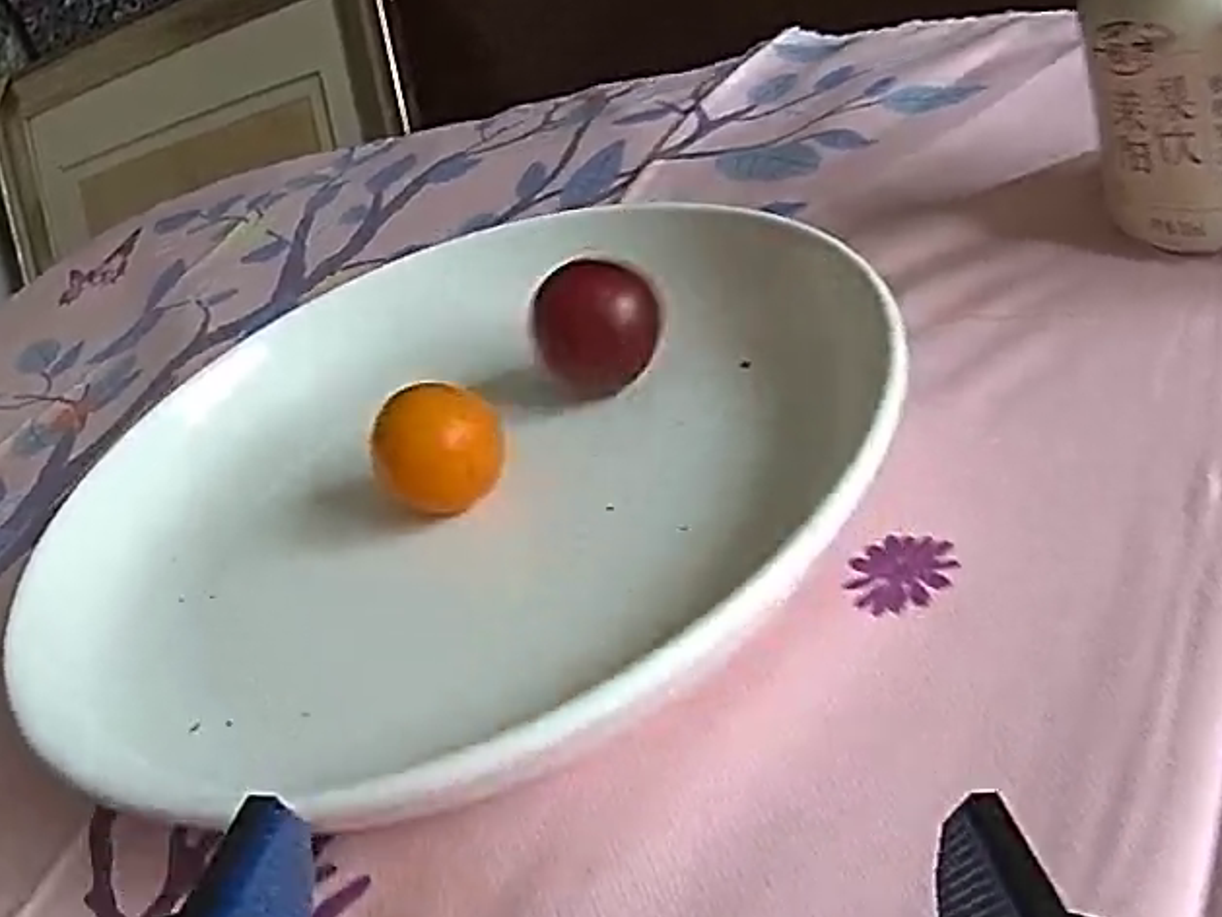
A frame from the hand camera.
> Looking at the picture, what's the actual width of the red tomato at (x=595, y=315), in centimeters? A rough figure will do.
4
> How far is the white plate at (x=228, y=622) away from the red tomato at (x=595, y=315), in centimeters? A rough figure will do.
14
